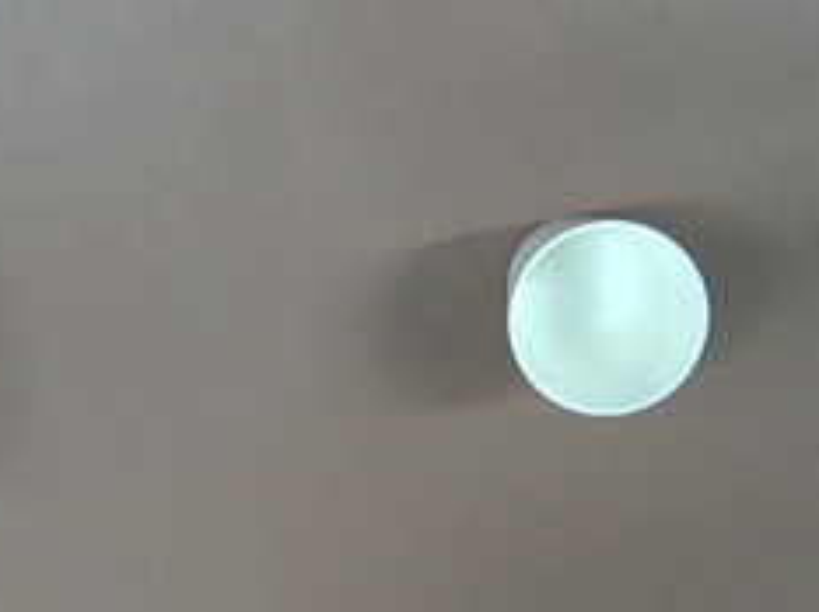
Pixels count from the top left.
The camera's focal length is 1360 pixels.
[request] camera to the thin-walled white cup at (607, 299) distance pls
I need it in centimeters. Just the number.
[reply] 56.1
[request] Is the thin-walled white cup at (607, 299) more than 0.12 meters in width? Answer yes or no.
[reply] no
